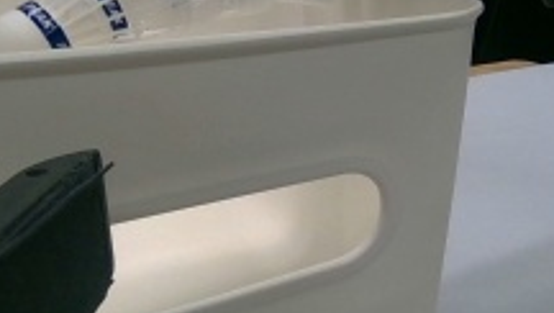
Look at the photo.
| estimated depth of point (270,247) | 29.8cm |
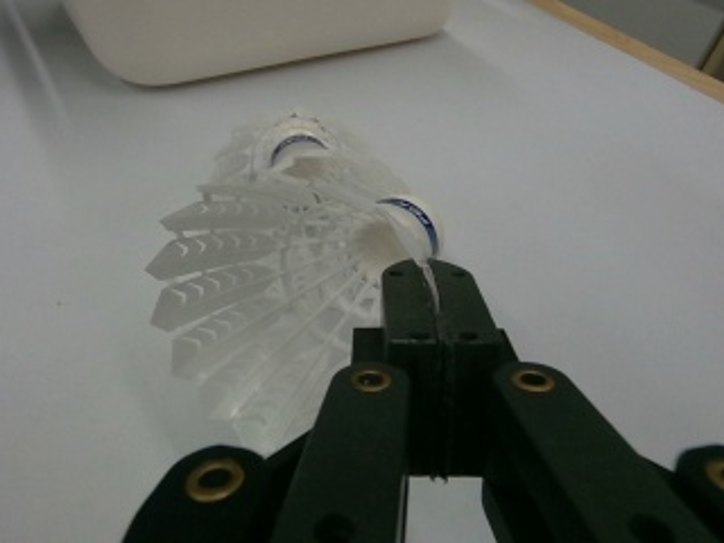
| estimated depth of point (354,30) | 31.1cm |
